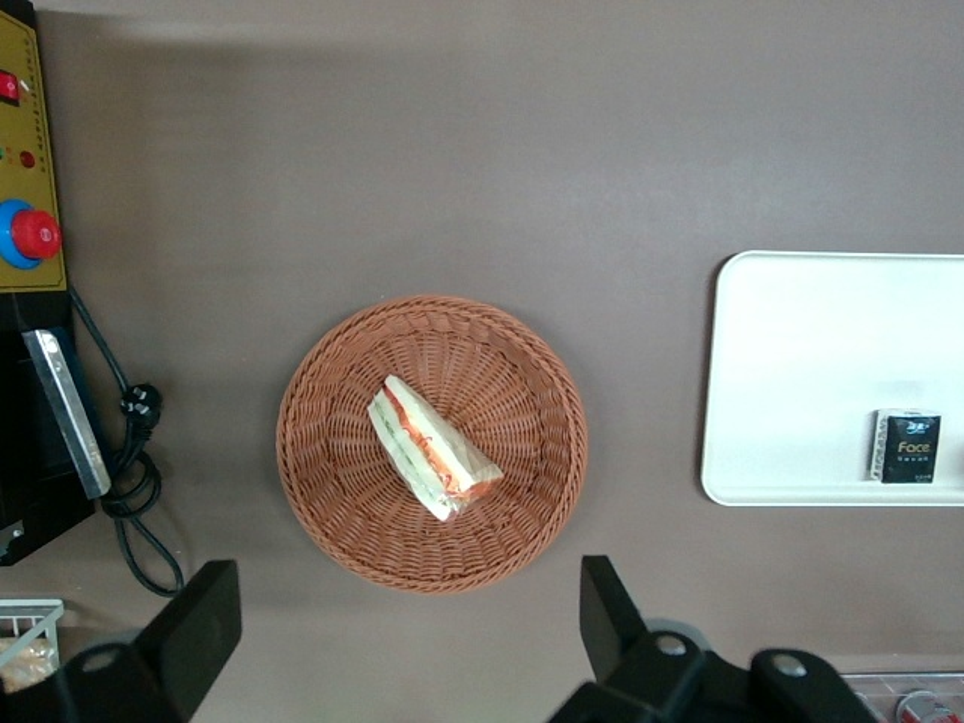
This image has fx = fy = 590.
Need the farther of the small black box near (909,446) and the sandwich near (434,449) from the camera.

the small black box

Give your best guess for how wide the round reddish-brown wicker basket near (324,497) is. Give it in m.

about 0.29 meters

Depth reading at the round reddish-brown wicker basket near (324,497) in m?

about 0.58 meters

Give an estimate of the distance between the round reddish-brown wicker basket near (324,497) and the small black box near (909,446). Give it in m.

about 0.59 meters

